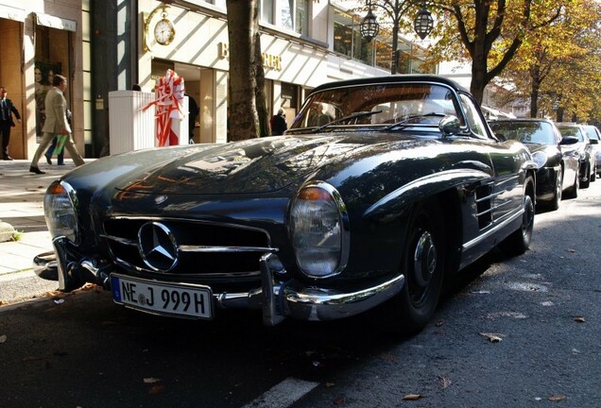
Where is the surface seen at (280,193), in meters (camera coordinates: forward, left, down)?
(2.62, 0.09, -0.05)

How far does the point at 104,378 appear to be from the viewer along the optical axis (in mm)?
2750

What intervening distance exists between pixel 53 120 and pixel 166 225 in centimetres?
808

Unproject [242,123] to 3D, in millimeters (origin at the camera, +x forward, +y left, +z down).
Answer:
(7309, 747, -1038)

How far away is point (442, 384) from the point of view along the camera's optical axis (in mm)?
2676

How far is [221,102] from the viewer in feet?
62.8

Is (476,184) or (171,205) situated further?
(476,184)

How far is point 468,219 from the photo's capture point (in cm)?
358

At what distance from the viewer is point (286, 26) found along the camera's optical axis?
878 inches

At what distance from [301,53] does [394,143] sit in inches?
809

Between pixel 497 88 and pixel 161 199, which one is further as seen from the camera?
pixel 497 88

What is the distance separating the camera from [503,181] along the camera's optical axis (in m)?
4.40

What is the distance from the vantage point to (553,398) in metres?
2.55

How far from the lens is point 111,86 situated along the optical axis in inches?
585

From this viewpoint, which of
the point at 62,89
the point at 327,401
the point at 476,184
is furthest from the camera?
the point at 62,89

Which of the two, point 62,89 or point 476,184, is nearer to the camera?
point 476,184

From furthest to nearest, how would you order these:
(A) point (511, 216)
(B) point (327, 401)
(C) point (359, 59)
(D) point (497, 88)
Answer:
(D) point (497, 88) → (C) point (359, 59) → (A) point (511, 216) → (B) point (327, 401)

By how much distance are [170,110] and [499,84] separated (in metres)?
34.6

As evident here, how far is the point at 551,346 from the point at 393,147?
1422 mm

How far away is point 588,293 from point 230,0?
5.37 meters

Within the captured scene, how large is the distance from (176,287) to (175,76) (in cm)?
762

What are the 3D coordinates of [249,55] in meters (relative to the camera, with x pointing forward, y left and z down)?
(7.29, 0.65, -1.91)

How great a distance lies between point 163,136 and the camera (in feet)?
31.1
